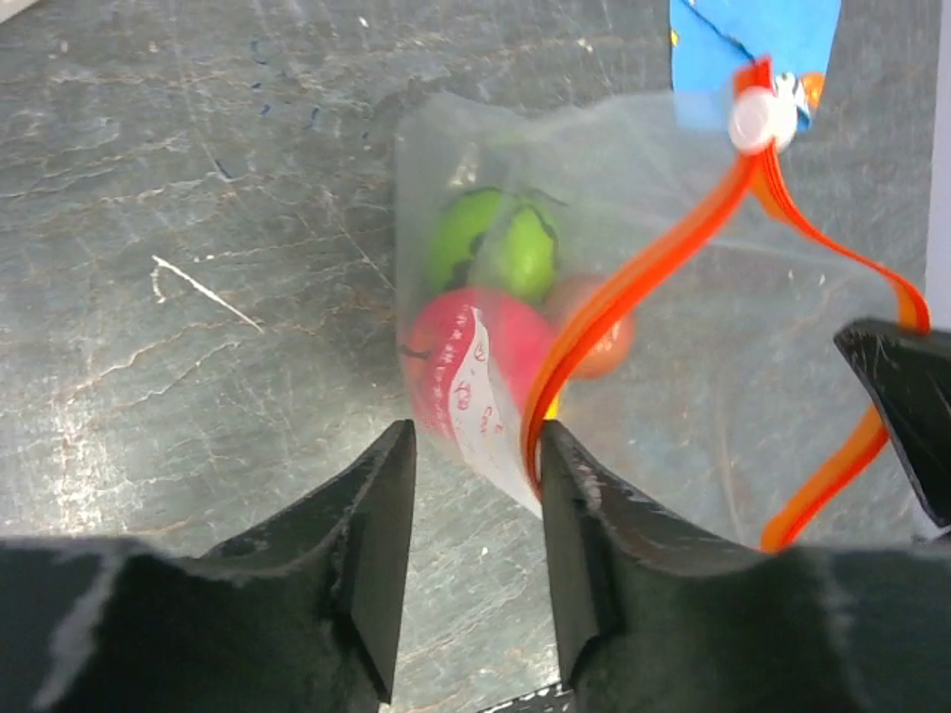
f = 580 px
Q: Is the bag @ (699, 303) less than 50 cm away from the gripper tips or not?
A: Yes.
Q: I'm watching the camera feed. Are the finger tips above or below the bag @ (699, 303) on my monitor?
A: Below.
